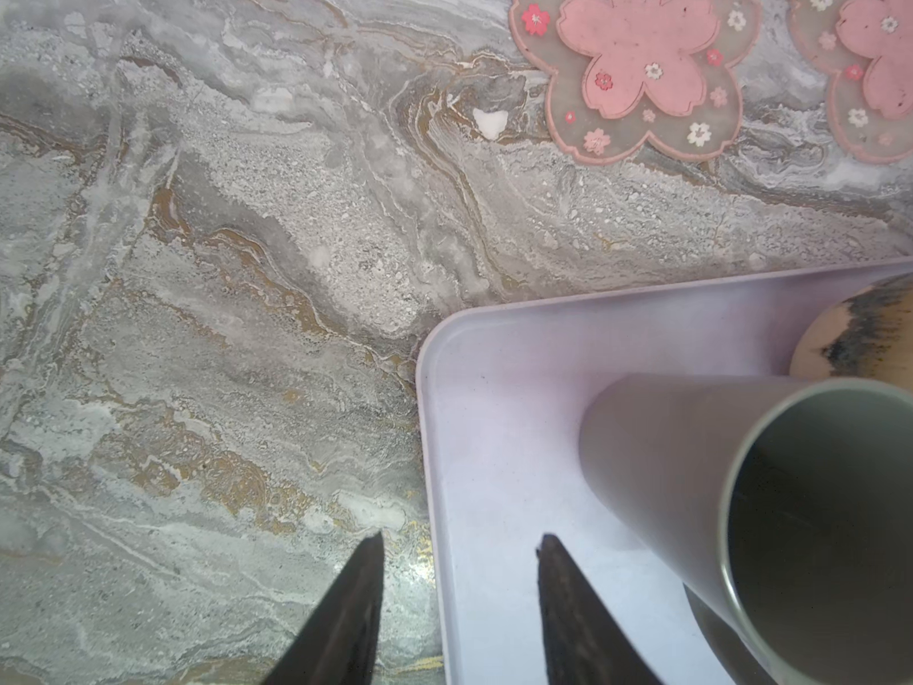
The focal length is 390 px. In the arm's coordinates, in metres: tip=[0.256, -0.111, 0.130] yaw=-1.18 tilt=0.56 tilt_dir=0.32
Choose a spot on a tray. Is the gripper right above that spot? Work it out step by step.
Tray: at (517, 365)
Where the gripper would land: (448, 454)
Offset right in the picture ≈ 0.038 m
Offset up in the picture ≈ 0.046 m
Picture right, in the arm's axes = (cos(yaw), sin(yaw)) = (cos(-1.18), sin(-1.18)) = (0.381, -0.925)
Picture up, in the arm's axes = (-sin(yaw), cos(yaw)) = (0.925, 0.381)
Move = offset right · picture right + offset up · picture up = 0.038 · (0.381, -0.925) + 0.046 · (0.925, 0.381) = (0.057, -0.018) m
New position = tip + move = (0.256, -0.111) + (0.057, -0.018) = (0.313, -0.129) m
Length of the move = √(0.057² + (-0.018)²) = 0.060 m
Lined up (within 0.02 m)? 0.060 ≥ 0.02, so no
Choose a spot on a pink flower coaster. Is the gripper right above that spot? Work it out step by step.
Pink flower coaster: at (638, 60)
Where the gripper would land: (448, 454)
Offset right in the picture ≈ 0.117 m
Offset up in the picture ≈ 0.219 m
Picture right, in the arm's axes = (cos(yaw), sin(yaw)) = (cos(-1.18), sin(-1.18)) = (0.381, -0.925)
Picture up, in the arm's axes = (-sin(yaw), cos(yaw)) = (0.925, 0.381)
Move = offset right · picture right + offset up · picture up = 0.117 · (0.381, -0.925) + 0.219 · (0.925, 0.381) = (0.247, -0.025) m
New position = tip + move = (0.256, -0.111) + (0.247, -0.025) = (0.503, -0.136) m
Length of the move = √(0.247² + (-0.025)²) = 0.248 m
Lined up (within 0.02 m)? 0.248 ≥ 0.02, so no
